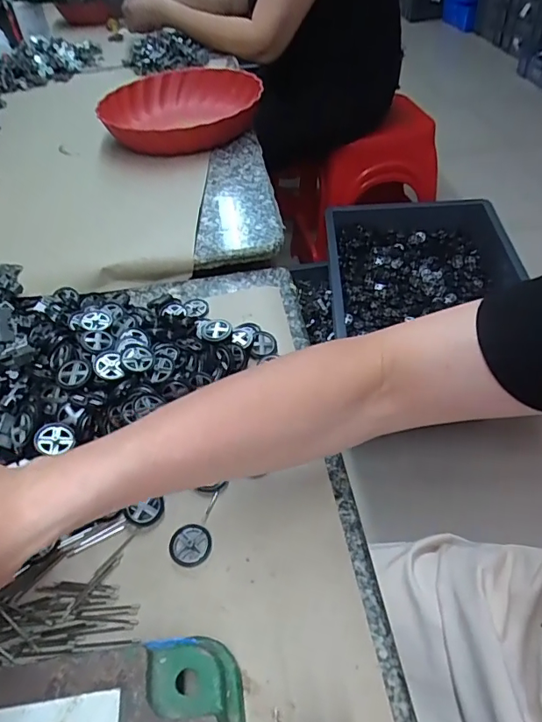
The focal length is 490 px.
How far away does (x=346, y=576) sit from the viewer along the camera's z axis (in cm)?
31.0

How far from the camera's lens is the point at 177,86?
0.79 m

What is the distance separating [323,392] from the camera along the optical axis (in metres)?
0.28

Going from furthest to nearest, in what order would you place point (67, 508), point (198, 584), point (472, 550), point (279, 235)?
point (279, 235), point (472, 550), point (198, 584), point (67, 508)

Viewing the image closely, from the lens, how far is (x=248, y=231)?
55.0cm

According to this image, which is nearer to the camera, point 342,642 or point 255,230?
point 342,642

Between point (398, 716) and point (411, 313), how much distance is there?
971mm

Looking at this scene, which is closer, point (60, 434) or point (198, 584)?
point (198, 584)

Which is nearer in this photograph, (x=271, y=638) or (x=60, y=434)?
(x=271, y=638)

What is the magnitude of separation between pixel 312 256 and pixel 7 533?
130.9 centimetres

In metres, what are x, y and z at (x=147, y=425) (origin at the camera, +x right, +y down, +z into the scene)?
(-0.070, 0.036, 0.277)

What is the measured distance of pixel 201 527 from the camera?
33.6cm

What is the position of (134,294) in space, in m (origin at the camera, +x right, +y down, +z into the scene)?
(-0.146, -0.071, 0.524)

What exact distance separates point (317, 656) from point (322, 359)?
171 millimetres

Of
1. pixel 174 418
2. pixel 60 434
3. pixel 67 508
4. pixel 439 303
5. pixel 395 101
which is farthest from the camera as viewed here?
pixel 395 101

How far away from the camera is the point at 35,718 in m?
0.23

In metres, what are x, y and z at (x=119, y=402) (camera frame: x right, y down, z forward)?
(-0.116, 0.032, 0.376)

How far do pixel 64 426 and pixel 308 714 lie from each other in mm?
248

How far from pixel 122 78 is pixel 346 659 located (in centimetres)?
106.5

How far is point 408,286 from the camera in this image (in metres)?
1.17

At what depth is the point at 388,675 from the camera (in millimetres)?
273

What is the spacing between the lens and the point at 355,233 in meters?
1.23

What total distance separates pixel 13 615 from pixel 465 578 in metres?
0.35
